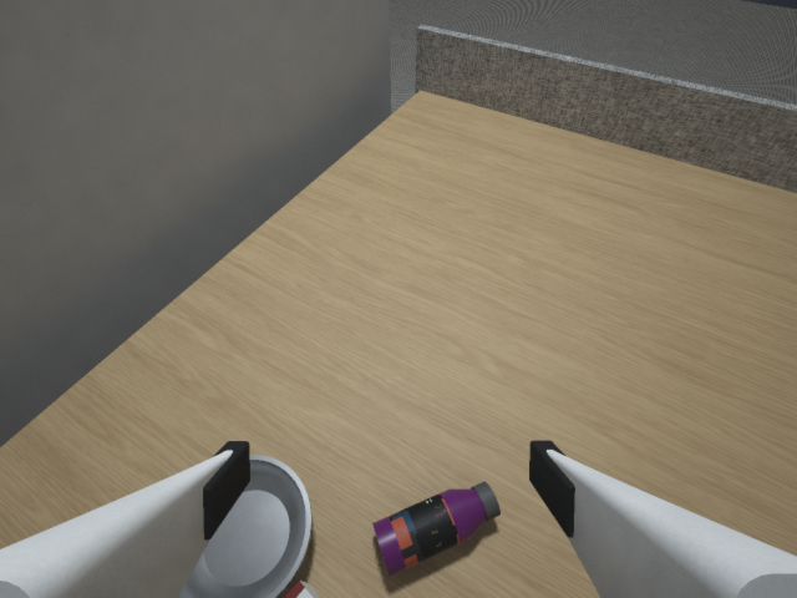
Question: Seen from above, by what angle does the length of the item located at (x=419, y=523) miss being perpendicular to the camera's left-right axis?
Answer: 69°

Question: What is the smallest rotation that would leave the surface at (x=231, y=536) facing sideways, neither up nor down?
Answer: 90°

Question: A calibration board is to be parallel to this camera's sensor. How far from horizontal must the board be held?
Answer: 38°

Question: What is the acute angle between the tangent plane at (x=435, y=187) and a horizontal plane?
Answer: 0°

